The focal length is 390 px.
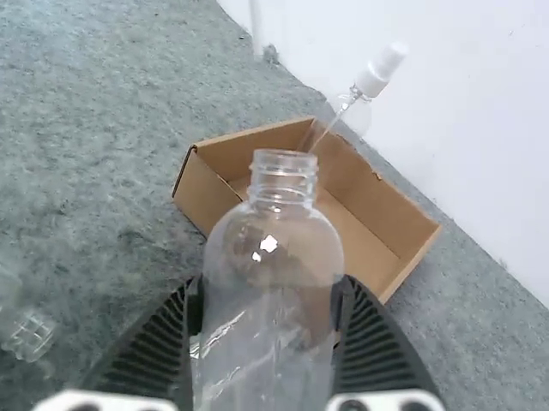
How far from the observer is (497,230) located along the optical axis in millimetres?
438

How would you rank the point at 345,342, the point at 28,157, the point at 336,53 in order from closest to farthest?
the point at 345,342
the point at 28,157
the point at 336,53

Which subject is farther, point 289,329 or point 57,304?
point 57,304

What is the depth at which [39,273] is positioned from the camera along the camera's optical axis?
209mm

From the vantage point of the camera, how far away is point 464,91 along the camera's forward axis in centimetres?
42.7

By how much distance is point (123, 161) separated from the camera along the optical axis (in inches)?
11.43

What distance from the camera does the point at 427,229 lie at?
33.6 centimetres

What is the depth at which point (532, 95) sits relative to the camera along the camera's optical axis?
0.388 meters

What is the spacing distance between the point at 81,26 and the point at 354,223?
335 millimetres

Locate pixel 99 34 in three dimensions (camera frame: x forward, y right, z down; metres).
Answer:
(0.393, -0.185, -0.174)

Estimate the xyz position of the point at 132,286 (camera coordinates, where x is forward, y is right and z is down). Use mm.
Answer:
(228, -88, 47)

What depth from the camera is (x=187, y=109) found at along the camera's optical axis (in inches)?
14.69

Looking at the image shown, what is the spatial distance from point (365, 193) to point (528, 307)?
0.734 feet

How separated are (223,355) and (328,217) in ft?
0.817

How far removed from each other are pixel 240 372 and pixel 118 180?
200 mm

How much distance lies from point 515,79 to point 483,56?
41 mm

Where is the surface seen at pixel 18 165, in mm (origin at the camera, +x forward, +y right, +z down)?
(248, -169, -26)

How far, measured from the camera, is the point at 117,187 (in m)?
0.272

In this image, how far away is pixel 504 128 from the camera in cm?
41.0

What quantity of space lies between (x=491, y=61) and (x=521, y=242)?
197 mm

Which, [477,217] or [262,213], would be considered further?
[477,217]

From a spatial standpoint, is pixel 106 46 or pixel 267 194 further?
pixel 106 46

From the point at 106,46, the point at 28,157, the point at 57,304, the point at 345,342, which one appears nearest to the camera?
the point at 345,342
